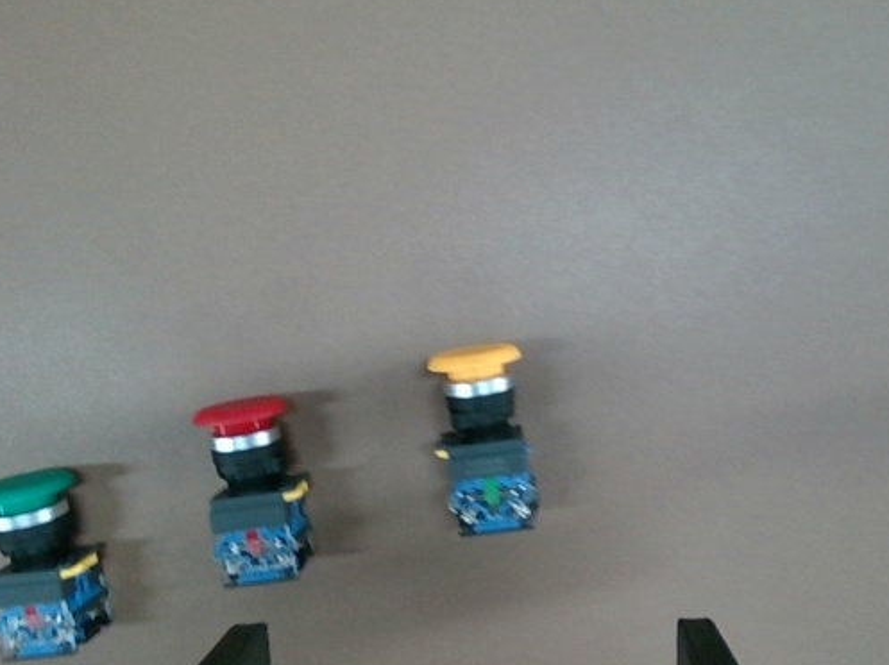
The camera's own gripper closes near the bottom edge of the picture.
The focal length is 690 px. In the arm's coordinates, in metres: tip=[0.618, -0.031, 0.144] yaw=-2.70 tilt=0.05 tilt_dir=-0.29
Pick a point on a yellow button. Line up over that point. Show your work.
Yellow button: pixel (480, 442)
Going straight down, the gripper lands at: (501, 497)
Offset right in the image ≈ -0.009 m
Offset up in the image ≈ 0.024 m
Image right, in the arm's axes = (cos(yaw), sin(yaw)) = (cos(-2.70), sin(-2.70)) = (-0.904, -0.427)
Image up, in the arm's axes = (-sin(yaw), cos(yaw)) = (0.427, -0.904)
Move = offset right × image right + offset up × image up = -0.009 × (-0.904, -0.427) + 0.024 × (0.427, -0.904) = (0.018, -0.018) m
Target = tip + move = (0.618, -0.031) + (0.018, -0.018) = (0.636, -0.049) m
Distance to move = √(0.018² + (-0.018)²) = 0.025 m
Lined up already (within 0.02 m)? 0.025 ≥ 0.02, so no
